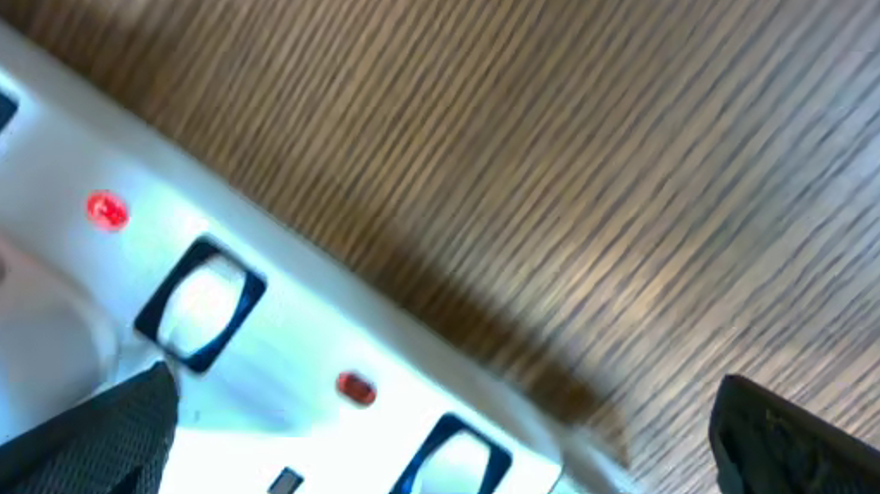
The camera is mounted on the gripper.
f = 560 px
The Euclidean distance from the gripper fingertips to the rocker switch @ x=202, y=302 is 4.5 centimetres.
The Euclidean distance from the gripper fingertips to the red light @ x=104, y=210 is 6.8 centimetres.
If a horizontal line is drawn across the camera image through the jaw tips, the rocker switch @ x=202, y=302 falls above it.
